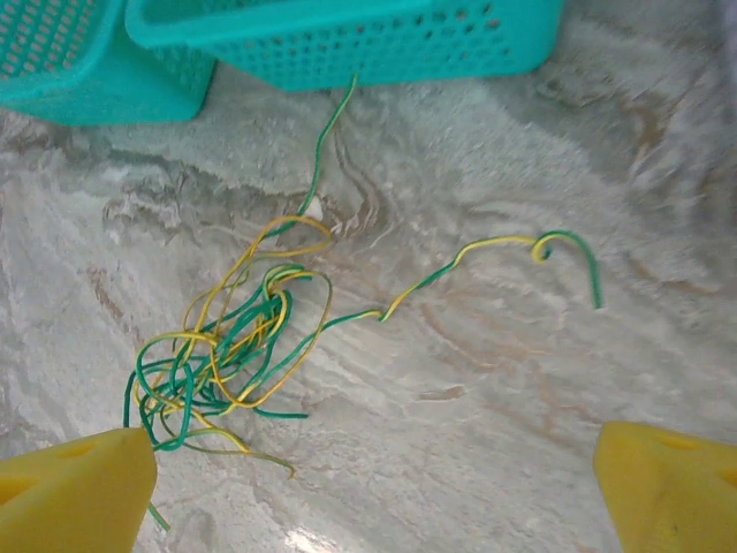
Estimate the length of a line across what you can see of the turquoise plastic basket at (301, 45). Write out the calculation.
Real span ~ 22.2 cm
Edges: (146, 45), (553, 45)
Apparent span = 553 - 146 = 407 px
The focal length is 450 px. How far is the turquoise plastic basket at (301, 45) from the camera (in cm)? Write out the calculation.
Depth = focal length * real span / apparent span = 450 * 22.2 / 407 = 24.5 cm
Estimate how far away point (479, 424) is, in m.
0.224
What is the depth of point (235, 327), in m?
0.261
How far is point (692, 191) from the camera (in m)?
0.209
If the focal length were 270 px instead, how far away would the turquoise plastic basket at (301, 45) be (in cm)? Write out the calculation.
Depth = focal length * real span / apparent span = 270 * 22.2 / 407 = 14.7 cm
